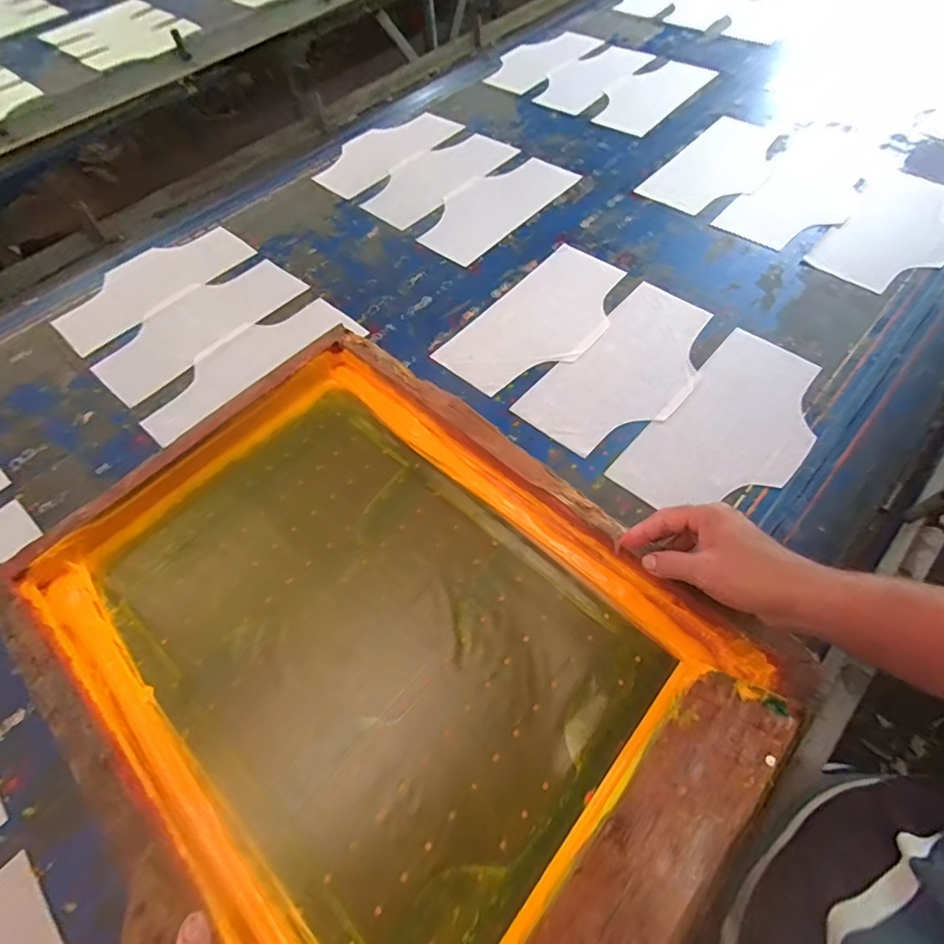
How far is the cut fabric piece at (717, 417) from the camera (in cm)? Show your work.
Edges: (796, 354), (655, 508)
True span ≈ 26.6 cm
Span in pixels = √((796 - 655)² + (508 - 354)²) = 209 px
Focal length ≈ 490 px
Distance from the camera = focal length × true span / span in pixels = 490 × 26.6 / 209 = 62.4 cm
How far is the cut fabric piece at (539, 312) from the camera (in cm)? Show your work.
Edges: (470, 385), (613, 266)
True span ≈ 28.2 cm
Span in pixels = √((613 - 470)² + (385 - 266)²) = 186 px
Distance from the camera = focal length × true span / span in pixels = 490 × 28.2 / 186 = 74.3 cm
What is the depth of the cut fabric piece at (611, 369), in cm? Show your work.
Edges: (556, 443), (699, 307)
True span ≈ 27.4 cm
Span in pixels = √((699 - 556)² + (443 - 307)²) = 197 px
Distance from the camera = focal length × true span / span in pixels = 490 × 27.4 / 197 = 68.2 cm
